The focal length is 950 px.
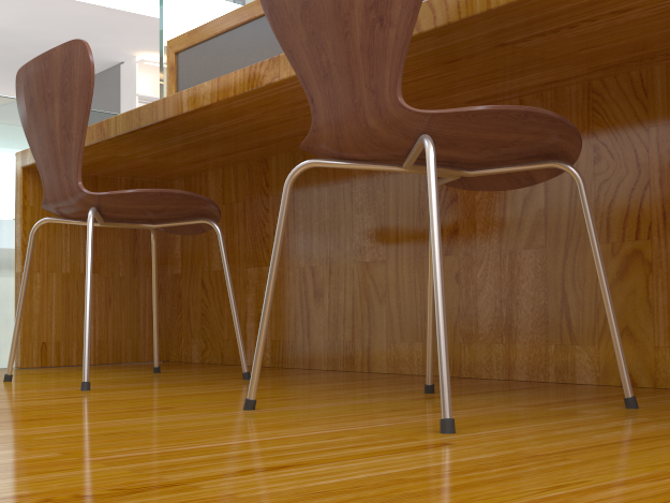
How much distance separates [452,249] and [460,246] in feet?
0.08

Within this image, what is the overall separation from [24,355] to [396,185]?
3.98 feet

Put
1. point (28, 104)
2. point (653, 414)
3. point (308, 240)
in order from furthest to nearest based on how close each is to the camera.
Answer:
point (308, 240), point (28, 104), point (653, 414)

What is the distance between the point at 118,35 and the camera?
9.01 metres

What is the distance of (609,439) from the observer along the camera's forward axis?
980 millimetres

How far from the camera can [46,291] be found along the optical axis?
108 inches

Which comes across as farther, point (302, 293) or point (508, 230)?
point (302, 293)

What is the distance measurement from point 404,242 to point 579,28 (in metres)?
0.81

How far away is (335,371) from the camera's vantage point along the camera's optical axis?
2.27 m

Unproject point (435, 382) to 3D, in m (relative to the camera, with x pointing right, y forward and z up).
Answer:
(0.20, 1.85, -0.26)

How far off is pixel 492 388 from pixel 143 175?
5.06ft

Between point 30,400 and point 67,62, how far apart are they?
0.70 m

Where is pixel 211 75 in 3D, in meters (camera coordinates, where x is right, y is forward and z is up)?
(-0.37, 2.90, 0.53)

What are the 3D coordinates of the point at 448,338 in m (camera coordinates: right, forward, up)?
(0.24, 2.00, -0.18)

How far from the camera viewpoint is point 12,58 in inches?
386

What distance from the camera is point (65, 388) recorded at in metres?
1.89

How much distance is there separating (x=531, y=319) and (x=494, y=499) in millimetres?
1177

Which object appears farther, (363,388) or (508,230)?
(508,230)

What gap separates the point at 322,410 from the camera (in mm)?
1354

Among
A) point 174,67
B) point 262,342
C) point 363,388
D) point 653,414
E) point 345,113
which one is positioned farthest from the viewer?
point 174,67

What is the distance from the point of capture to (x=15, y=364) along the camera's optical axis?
8.89ft

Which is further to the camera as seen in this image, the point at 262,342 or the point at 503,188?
the point at 503,188

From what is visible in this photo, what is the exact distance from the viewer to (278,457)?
911mm
